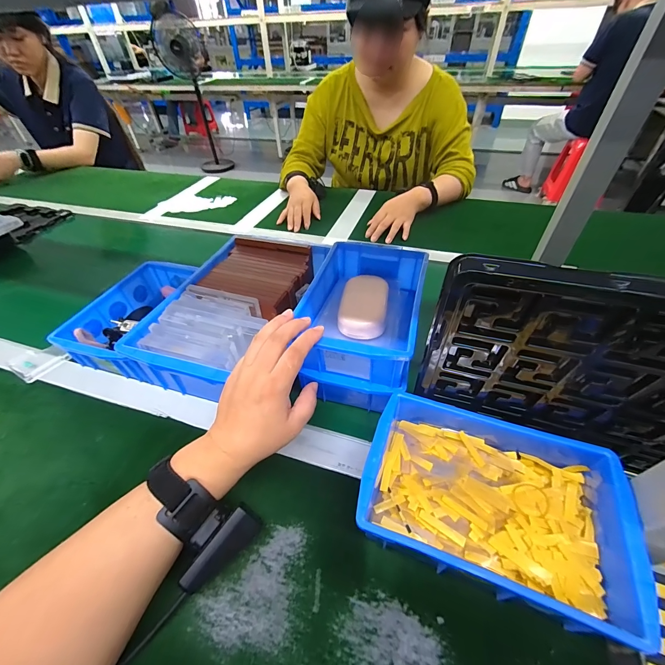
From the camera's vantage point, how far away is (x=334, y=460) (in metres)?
0.34

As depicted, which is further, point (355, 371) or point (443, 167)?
point (443, 167)

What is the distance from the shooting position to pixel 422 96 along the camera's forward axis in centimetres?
79.3

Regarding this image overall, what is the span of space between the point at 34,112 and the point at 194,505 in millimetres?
1794

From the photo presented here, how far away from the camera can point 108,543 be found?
221 mm

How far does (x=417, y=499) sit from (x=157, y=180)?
4.129 feet

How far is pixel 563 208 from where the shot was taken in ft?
1.61

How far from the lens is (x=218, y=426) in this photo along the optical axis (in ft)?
0.92

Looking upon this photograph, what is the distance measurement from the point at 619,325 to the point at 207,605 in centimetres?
36.6

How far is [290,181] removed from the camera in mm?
799

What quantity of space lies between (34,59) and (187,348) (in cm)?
146.7

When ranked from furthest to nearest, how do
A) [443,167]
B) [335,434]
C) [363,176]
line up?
[363,176] → [443,167] → [335,434]

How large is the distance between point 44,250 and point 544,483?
3.787 feet

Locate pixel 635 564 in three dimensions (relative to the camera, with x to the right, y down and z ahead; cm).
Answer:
(21.0, 16.0, 21.4)

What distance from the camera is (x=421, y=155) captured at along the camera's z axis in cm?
85.3

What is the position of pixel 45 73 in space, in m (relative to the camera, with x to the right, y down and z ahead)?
(-1.050, -0.946, 1.132)

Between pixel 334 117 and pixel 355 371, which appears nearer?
pixel 355 371

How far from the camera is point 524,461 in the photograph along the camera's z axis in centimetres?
30.1

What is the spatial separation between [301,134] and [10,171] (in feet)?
3.29

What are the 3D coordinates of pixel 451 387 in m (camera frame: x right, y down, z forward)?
(0.114, 0.052, 0.297)

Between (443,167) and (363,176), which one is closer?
(443,167)

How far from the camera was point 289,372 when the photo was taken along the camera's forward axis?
274 mm

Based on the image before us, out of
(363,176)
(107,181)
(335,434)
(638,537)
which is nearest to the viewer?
(638,537)
